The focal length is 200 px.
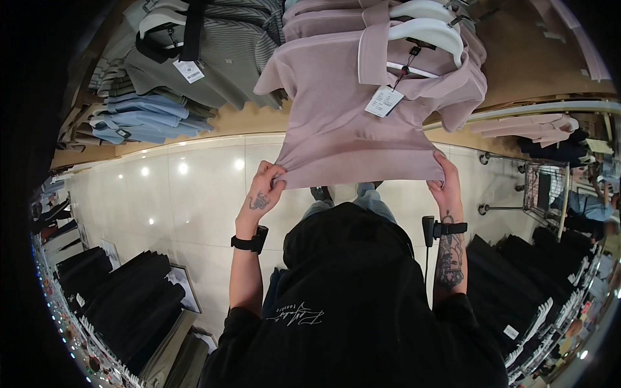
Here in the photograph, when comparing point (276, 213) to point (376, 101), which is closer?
point (376, 101)

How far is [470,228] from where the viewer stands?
5.572 feet

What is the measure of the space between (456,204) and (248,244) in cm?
47.0

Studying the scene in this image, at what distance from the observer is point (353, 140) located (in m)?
0.61

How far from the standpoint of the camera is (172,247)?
1392 millimetres

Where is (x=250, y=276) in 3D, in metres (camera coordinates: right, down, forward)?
(-0.172, 0.158, 0.370)

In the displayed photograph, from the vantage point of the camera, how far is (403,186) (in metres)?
1.41

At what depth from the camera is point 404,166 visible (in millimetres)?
449

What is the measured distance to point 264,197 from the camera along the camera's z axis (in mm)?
403

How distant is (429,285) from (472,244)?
1.83 meters

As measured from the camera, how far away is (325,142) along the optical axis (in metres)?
0.60

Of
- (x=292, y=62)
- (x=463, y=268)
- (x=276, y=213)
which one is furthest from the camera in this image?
(x=276, y=213)

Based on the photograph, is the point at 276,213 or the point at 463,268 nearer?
the point at 463,268

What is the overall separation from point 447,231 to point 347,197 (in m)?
1.05

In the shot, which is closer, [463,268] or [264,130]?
[463,268]

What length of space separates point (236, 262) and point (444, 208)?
481 mm

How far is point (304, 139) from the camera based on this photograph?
0.58 meters

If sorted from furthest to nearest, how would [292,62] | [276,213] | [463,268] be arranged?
[276,213], [463,268], [292,62]

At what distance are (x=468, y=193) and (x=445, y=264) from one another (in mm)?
1624

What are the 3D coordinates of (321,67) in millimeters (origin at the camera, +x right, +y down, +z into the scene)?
(-20, -227, 283)

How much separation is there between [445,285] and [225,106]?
1.52 meters

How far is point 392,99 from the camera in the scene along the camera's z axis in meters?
0.35

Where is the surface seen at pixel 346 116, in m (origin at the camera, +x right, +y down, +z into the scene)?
(0.040, -0.241, 0.531)
